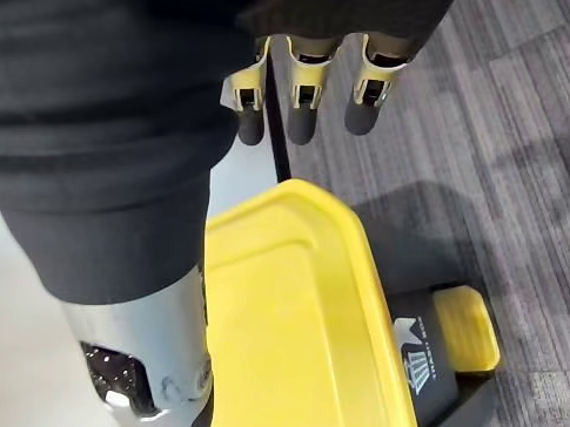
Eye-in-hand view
### Distance from camera: which is greater, the surface at (308, 156) or the surface at (334, 357)?
surface at (308, 156)

### From this vantage point, how far off is the closed trash can at (299, 357)? Answer in cm. A rough figure will do. Digits only.
28

### The surface at (444, 170) and the surface at (306, 24): which is further from the camera?
surface at (444, 170)

### The surface at (540, 268) is how far from the camera? Answer in cm. A rough figure will do. Digits only.
55

### Is the surface at (536, 239) at less than 30 cm from the camera?
No

### Find the distance between the surface at (541, 149) and the camera. Answer in cm. A rough figure will do. Digits only.
57

### Tell me the distance between the closed trash can at (299, 357) and the surface at (444, 170). Answer in cm. A rough figure will do. Digits only.
50

### Not the pixel distance, the real one: how far is the surface at (334, 357) from the surface at (536, 239)? Answer in cm. A rough figure will do. Digits only.
45

